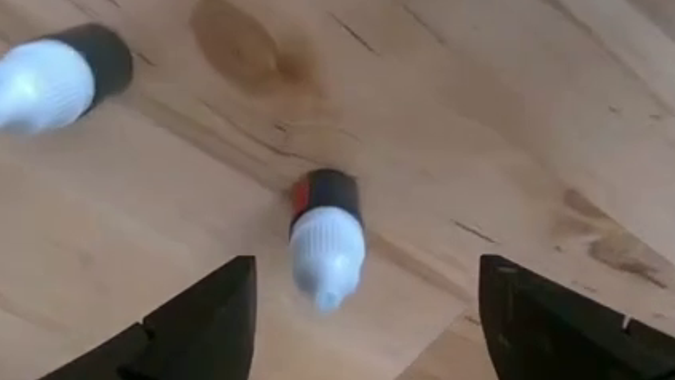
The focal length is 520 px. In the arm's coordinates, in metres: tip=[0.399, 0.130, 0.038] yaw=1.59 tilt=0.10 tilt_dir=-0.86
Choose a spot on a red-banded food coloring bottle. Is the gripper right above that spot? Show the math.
Red-banded food coloring bottle: at (327, 232)
Where the gripper would land: (369, 253)
Offset right in the image ≈ -0.010 m
Offset up in the image ≈ 0.005 m
Image right, in the arm's axes = (cos(yaw), sin(yaw)) = (cos(1.59), sin(1.59)) = (-0.019, 1.000)
Image up, in the arm's axes = (-sin(yaw), cos(yaw)) = (-1.000, -0.019)
Move = offset right × image right + offset up × image up = -0.010 × (-0.019, 1.000) + 0.005 × (-1.000, -0.019) = (-0.005, -0.010) m
Target = tip + move = (0.399, 0.130) + (-0.005, -0.010) = (0.394, 0.120) m
Distance to move = √((-0.005)² + (-0.010)²) = 0.011 m
Lined up (within 0.02 m)? 0.011 < 0.02, so yes
